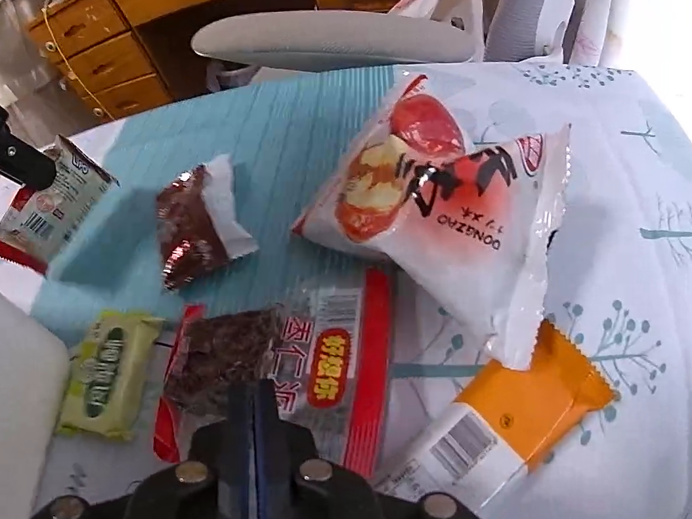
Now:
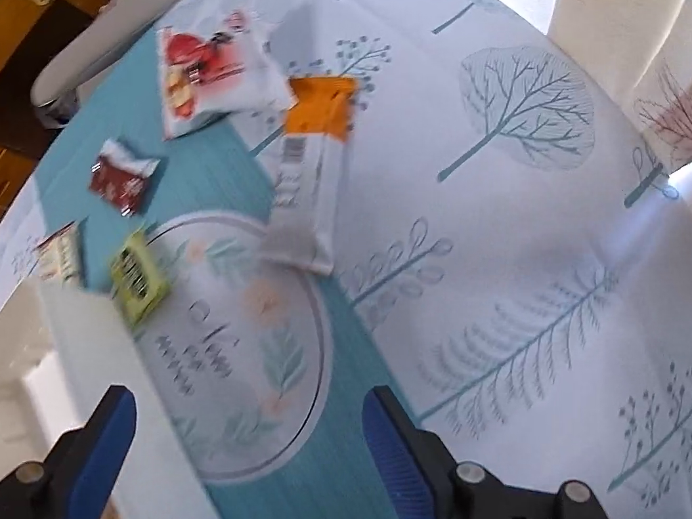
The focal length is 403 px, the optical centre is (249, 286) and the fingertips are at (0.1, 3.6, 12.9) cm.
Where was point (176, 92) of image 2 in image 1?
[364, 181]
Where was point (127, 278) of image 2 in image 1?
[93, 367]
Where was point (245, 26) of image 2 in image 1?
[539, 173]
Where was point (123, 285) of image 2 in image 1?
[83, 369]
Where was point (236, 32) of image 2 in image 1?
[524, 171]
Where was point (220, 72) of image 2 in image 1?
[461, 217]
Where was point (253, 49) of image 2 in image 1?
[527, 221]
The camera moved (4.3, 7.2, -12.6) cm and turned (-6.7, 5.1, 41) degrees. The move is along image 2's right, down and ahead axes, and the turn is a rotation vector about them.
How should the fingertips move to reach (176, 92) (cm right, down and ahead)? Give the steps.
In image 1: (364, 181)
Lens distortion: too large to triangulate
Estimated depth ≈ 26.9 cm
Right of the camera ≈ -5.3 cm
Down from the camera ≈ -14.3 cm
From the fingertips = (right, down, depth) − fingertips = (-5.3, -14.3, 26.9) − (0.1, 3.6, 12.9) = (-5.4, -17.9, 14.0) cm
Between the fingers? no
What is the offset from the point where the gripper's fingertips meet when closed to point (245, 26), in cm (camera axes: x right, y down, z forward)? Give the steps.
In image 1: (539, 173)
Lens distortion: too large to triangulate
Estimated depth ≈ 23.8 cm
Right of the camera ≈ -0.2 cm
Down from the camera ≈ -18.1 cm
From the fingertips = (right, down, depth) − fingertips = (-0.2, -18.1, 23.8) − (0.1, 3.6, 12.9) = (-0.3, -21.7, 10.9) cm
Between the fingers? no
